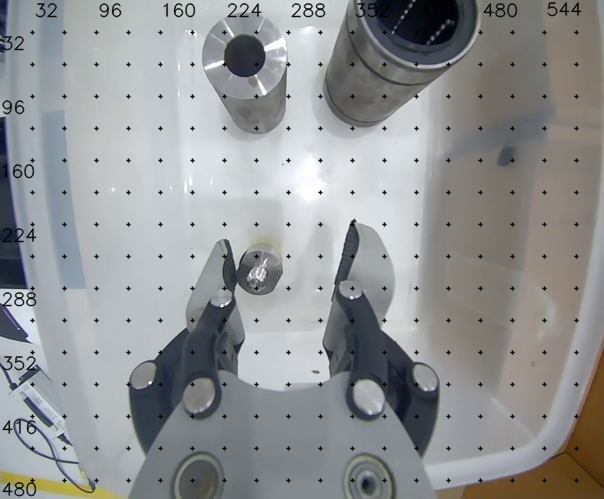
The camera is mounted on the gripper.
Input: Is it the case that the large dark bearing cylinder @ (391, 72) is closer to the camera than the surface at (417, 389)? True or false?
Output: False
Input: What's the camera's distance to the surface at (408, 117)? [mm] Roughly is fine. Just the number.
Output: 150
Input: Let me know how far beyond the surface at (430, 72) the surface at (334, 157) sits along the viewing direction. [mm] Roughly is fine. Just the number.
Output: 72
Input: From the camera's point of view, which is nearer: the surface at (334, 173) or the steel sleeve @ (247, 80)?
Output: steel sleeve @ (247, 80)
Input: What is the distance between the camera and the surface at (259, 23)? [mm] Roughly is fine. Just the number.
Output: 94
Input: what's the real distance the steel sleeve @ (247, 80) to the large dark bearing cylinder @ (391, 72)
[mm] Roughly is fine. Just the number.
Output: 60
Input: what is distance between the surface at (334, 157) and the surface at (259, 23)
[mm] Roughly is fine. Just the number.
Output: 83
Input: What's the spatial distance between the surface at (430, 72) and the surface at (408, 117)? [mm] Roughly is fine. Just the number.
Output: 75
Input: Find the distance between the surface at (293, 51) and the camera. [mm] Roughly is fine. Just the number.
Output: 142
